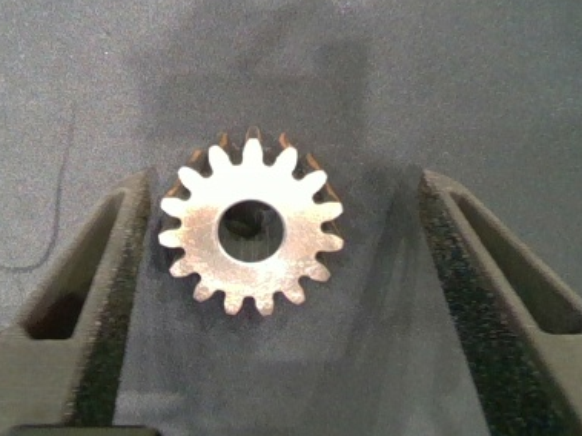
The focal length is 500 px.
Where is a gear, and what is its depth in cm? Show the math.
Position in the image: (241, 183)
Edge pixels: (223, 148), (276, 292)
Size in the image = sqrt((276 - 223)**2 + (292 - 148)**2) = 153 px
True size ~ 3.5 cm
Depth = focal length * true size / size in the image = 500 * 3.5 / 153 = 11.4 cm
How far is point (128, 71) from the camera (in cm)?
12.9
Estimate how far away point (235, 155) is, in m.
0.121
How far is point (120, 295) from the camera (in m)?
0.092
